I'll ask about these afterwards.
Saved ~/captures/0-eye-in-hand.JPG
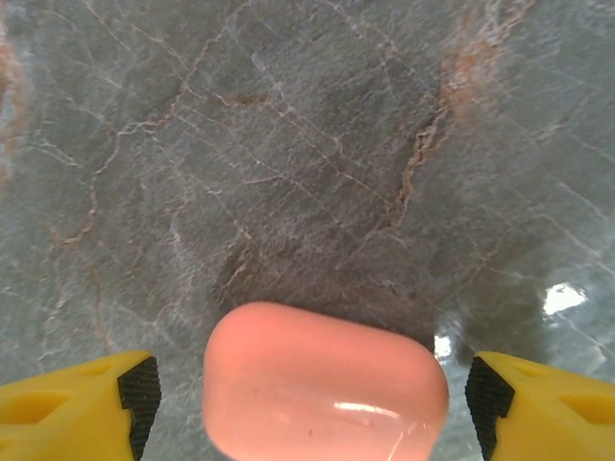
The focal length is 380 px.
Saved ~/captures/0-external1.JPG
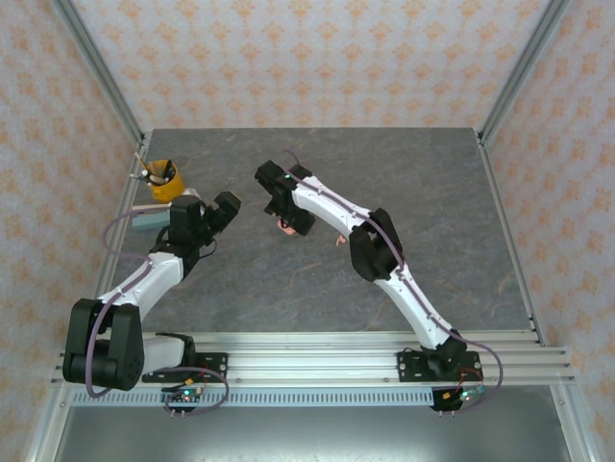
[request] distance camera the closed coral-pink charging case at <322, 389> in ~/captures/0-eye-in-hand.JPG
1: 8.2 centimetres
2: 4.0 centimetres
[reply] 1
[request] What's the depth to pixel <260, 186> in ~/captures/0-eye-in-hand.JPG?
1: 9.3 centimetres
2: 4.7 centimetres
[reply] 1
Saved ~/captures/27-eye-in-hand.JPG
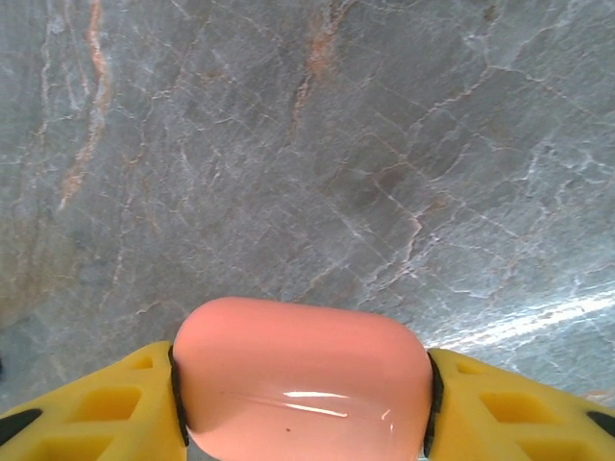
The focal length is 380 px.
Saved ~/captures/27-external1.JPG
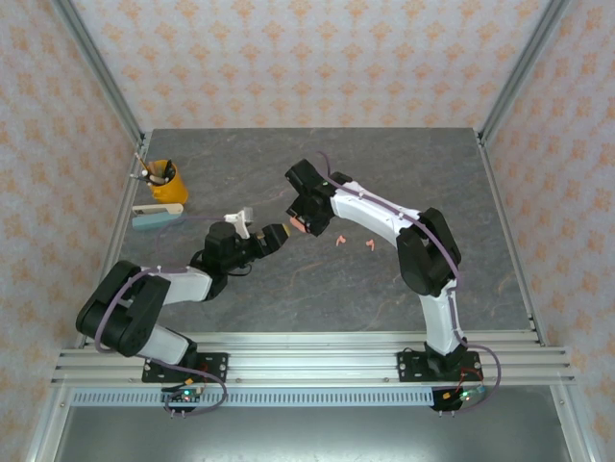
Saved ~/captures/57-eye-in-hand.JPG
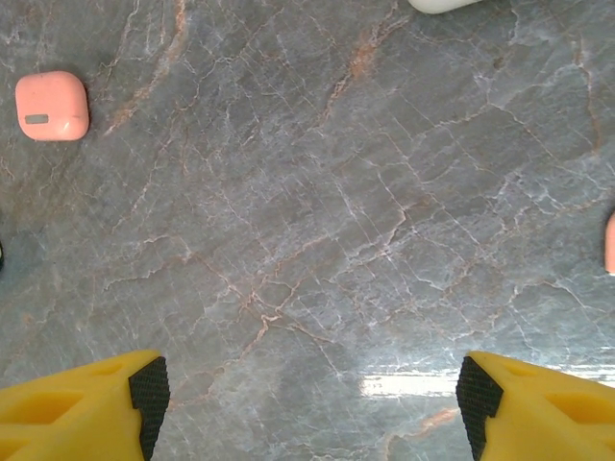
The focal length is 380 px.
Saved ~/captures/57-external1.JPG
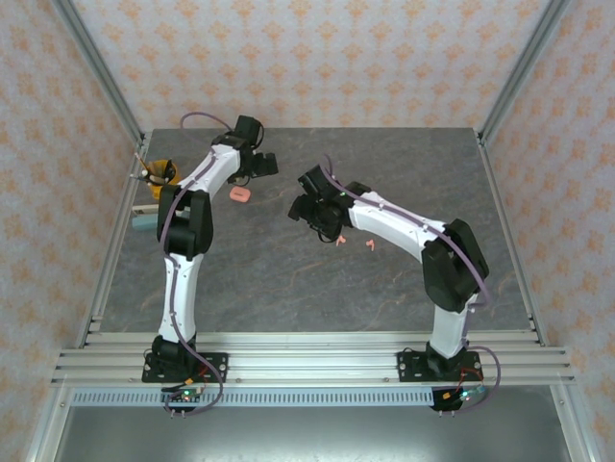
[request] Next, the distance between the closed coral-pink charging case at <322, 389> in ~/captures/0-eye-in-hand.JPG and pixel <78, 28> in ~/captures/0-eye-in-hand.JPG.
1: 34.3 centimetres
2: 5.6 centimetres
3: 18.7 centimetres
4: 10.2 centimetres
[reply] 4
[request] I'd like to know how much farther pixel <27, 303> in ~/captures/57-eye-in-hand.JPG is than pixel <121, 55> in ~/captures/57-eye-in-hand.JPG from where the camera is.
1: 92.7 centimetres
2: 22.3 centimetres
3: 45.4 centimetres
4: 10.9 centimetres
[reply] 4
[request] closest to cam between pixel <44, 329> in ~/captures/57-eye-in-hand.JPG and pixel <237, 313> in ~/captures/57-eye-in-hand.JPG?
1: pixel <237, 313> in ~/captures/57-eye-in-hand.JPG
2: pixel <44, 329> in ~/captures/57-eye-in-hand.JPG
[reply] 1
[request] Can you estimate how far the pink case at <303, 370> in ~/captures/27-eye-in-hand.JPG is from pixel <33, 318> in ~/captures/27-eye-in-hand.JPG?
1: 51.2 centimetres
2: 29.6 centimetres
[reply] 2
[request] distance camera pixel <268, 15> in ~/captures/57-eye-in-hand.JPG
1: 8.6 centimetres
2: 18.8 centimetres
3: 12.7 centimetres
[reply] 2
